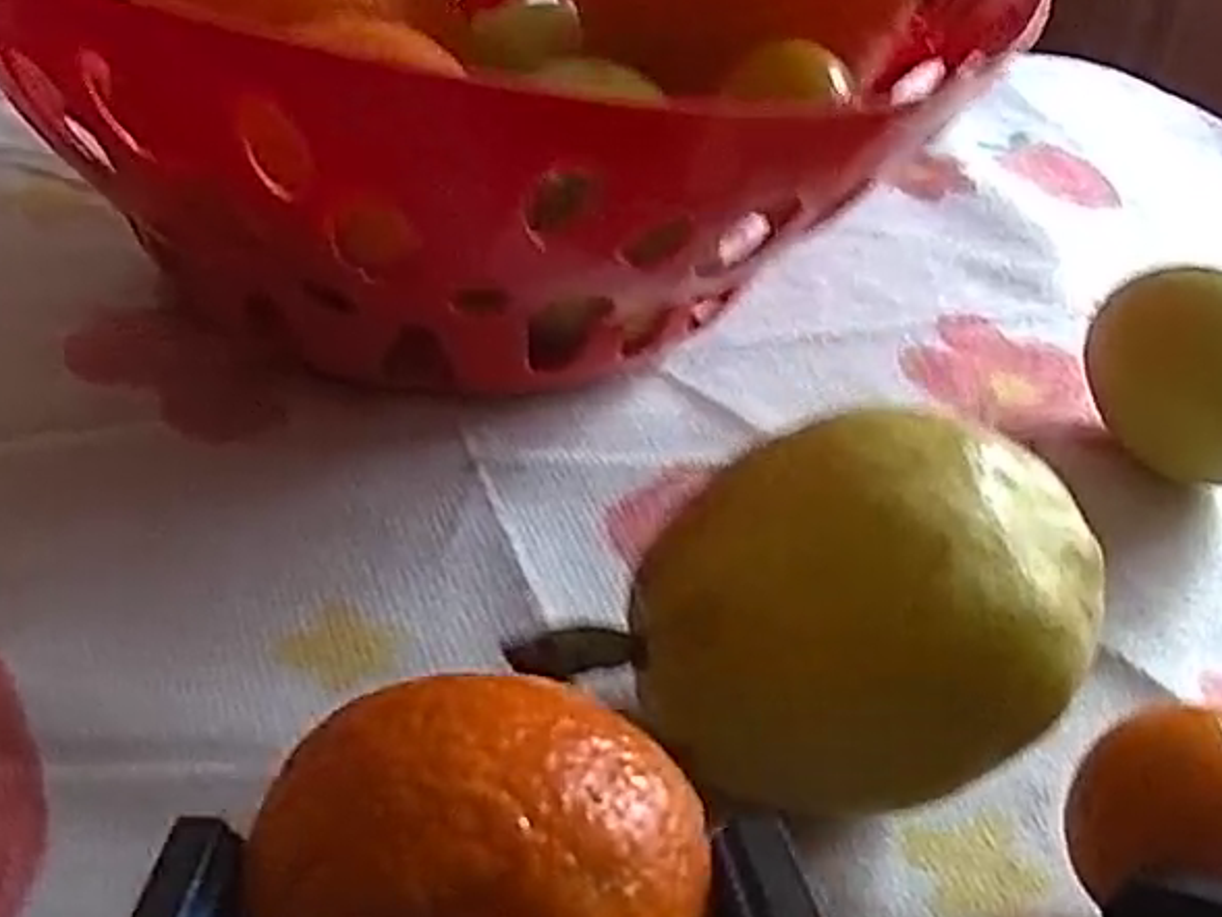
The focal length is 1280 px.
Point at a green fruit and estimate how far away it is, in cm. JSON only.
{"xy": [870, 604], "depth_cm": 15.9}
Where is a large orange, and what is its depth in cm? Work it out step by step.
Location: (478, 868)
Endpoints: (243, 913), (704, 913)
Size in the image = 704 − 243 = 461 px
True size ≈ 4.1 cm
Distance from the camera = focal length × true size ÷ size in the image = 1280 × 4.1 ÷ 461 = 11.4 cm
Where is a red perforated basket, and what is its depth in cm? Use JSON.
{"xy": [386, 220], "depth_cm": 19.2}
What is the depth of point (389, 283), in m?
0.211
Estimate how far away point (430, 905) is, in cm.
10.3
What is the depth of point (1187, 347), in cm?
24.0
